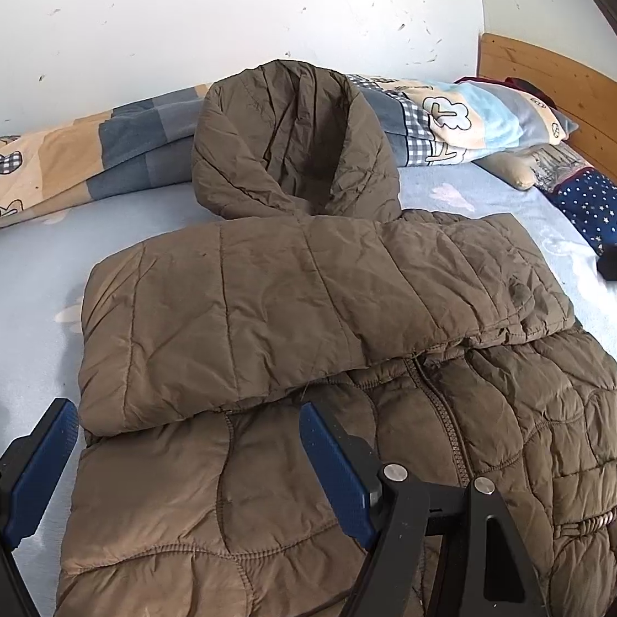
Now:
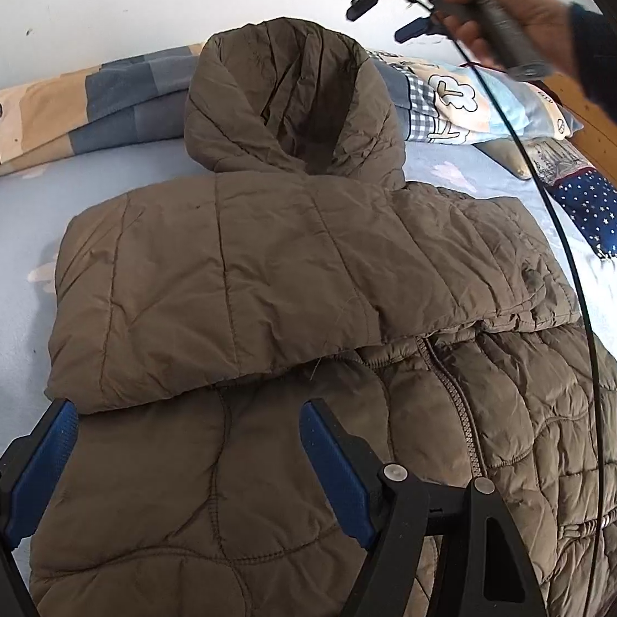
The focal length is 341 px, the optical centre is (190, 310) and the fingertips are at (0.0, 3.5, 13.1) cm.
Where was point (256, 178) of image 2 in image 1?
[256, 224]
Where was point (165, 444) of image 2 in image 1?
[178, 458]
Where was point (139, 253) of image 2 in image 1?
[154, 298]
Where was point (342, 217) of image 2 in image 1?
[332, 256]
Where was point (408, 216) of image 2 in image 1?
[394, 248]
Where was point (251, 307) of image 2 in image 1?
[249, 341]
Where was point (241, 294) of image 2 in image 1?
[241, 330]
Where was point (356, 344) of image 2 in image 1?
[340, 368]
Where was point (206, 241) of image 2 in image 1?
[211, 285]
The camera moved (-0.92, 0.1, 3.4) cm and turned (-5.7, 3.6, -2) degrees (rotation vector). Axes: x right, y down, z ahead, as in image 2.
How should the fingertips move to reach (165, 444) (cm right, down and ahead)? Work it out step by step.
In image 1: (178, 458)
Lens distortion: too large to triangulate
Depth by eye ≈ 16.7 cm
Right of the camera ≈ -1.3 cm
Down from the camera ≈ 7.0 cm
Offset = (right, down, depth) - fingertips = (-1.3, 7.0, 16.7) - (0.0, 3.5, 13.1) = (-1.3, 3.5, 3.6) cm
Is that point where the fingertips would close? no
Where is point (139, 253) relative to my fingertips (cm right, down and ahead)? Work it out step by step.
In image 1: (154, 298)
Lens distortion: small
Without the rotation = (154, 298) rotated by (5.7, -3.6, 2) degrees = (133, 262)
Parallax in y = 262 - 253 = 9 px, too small to triangulate
Depth by eye ≈ 21.8 cm
Right of the camera = (x - centre x) * depth / focal length = (139 - 190) * 21.8 / 341 = -3.3 cm
Down from the camera = (y - centre y) * depth / focal length = (253 - 310) * 21.8 / 341 = -3.6 cm
Offset = (right, down, depth) - fingertips = (-3.3, -3.6, 21.8) - (0.0, 3.5, 13.1) = (-3.3, -7.1, 8.7) cm
Is that point where the fingertips would close? no
